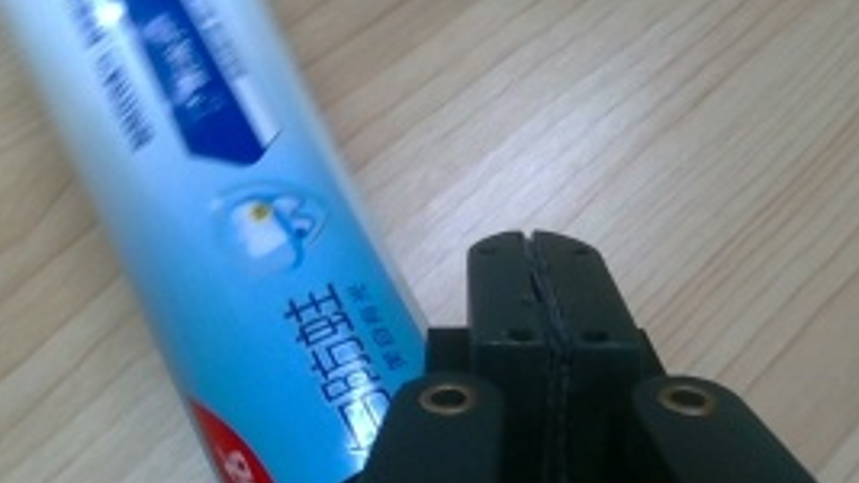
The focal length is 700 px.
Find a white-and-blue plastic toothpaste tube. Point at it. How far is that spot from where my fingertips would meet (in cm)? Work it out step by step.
Where the fingertips would meet: at (545, 315), depth ~ 11.2 cm
White-and-blue plastic toothpaste tube: at (284, 326), depth ~ 10.7 cm
Forward = object depth - fingertip depth = 10.7 - 11.2 = -0.5 cm
Right of the fingertips ~ -4.0 cm
Down from the fingertips ~ 0.2 cm
Total distance = sqrt(forward**2 + right**2 + down**2) = sqrt((-0.5)**2 + (-4.0)**2 + 0.2**2) = 4.0 cm
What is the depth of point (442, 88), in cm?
15.2
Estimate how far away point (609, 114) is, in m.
0.154
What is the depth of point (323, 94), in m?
0.149
